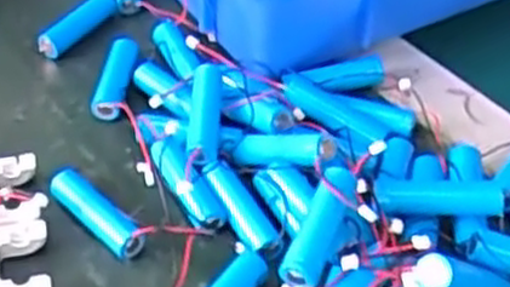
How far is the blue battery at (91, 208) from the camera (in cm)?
37.5
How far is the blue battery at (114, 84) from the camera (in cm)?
44.9
